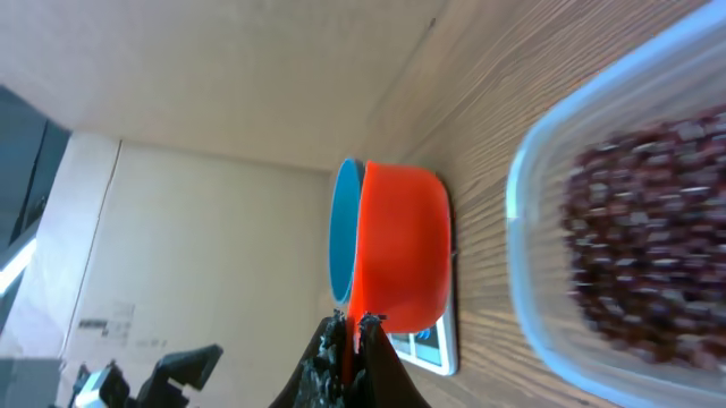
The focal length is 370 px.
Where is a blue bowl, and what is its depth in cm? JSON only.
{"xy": [344, 256], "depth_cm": 49.0}
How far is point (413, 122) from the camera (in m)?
0.53
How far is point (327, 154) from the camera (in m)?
1.07
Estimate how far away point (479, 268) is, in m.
0.33
